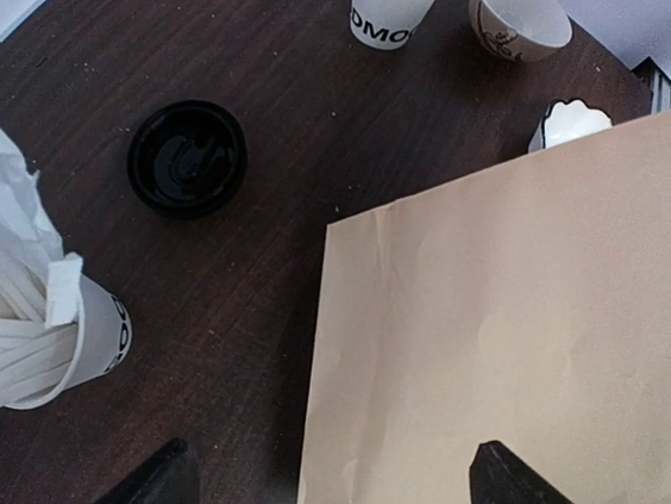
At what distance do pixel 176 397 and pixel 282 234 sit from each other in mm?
145

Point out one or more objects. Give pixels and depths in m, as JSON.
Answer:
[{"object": "loose black lid", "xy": [187, 157], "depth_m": 0.284}, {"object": "dark table", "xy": [250, 68], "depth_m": 0.329}, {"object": "small bowl-like cup", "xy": [518, 14], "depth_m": 0.370}, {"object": "lidless white cup", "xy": [393, 2], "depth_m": 0.287}]

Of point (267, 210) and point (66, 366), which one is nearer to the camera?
point (66, 366)

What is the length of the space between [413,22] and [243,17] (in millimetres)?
164

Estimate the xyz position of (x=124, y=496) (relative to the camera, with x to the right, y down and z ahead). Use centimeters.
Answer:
(-4.2, 4.8, 6.2)

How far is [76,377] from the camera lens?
171mm

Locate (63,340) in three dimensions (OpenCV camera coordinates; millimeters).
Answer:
(-159, 51, 193)

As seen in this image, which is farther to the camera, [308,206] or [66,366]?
[308,206]

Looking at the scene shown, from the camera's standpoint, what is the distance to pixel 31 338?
176 mm

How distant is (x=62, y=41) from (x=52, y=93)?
0.233ft

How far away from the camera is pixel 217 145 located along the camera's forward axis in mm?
287

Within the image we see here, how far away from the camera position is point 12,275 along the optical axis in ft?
0.521

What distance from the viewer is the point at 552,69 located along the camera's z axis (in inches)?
15.58

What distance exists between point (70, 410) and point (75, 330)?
9.3 cm

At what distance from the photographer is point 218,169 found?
0.926ft

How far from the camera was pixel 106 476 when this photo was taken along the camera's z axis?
9.26 inches

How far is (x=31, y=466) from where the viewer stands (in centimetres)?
22.3

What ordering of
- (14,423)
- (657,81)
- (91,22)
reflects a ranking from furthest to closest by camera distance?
(657,81) > (91,22) > (14,423)
